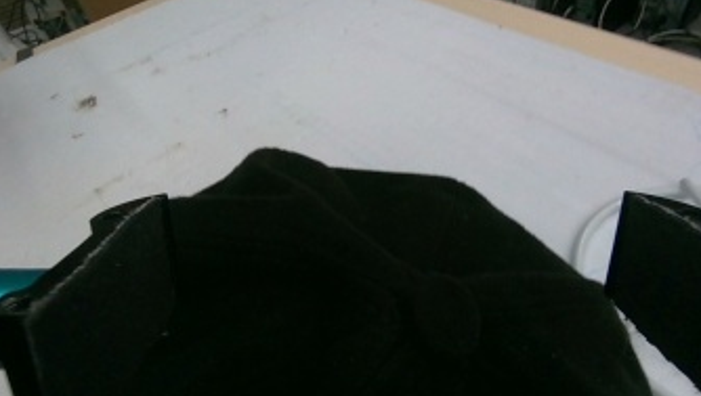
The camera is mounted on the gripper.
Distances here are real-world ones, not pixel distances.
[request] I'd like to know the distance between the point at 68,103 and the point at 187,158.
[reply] Around 19.1 cm.
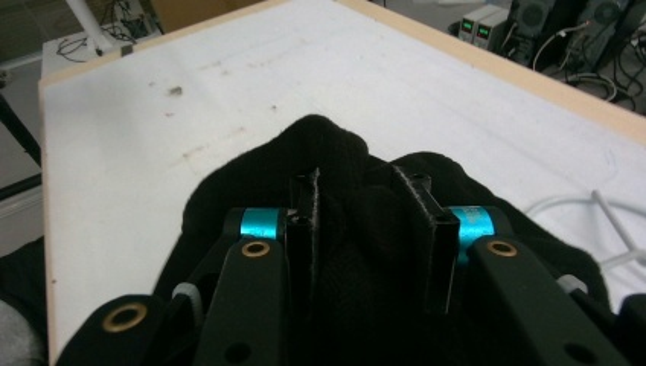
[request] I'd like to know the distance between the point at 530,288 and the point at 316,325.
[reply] Around 4.8 cm.
